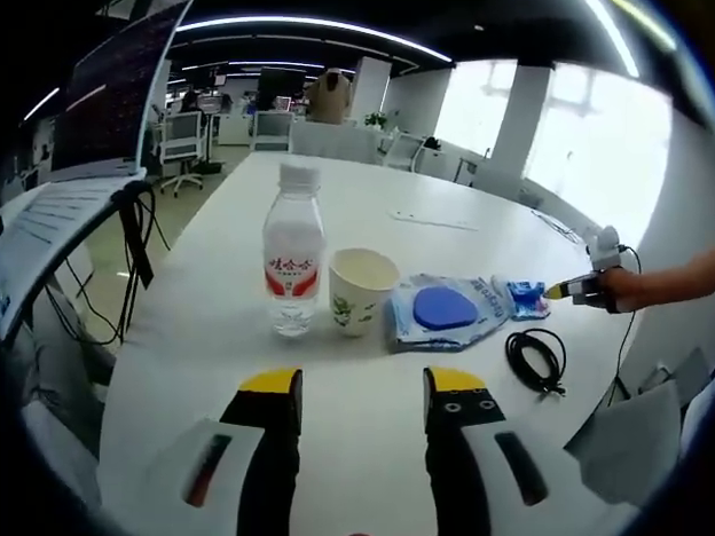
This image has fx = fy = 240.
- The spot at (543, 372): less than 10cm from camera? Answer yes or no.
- no
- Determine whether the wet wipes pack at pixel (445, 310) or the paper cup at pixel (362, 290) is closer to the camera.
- the paper cup
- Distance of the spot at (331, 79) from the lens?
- 201.9cm
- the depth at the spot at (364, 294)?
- 22.4cm
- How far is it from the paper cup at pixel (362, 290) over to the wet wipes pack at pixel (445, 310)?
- 15.9cm
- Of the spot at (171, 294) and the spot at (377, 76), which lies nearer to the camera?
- the spot at (171, 294)
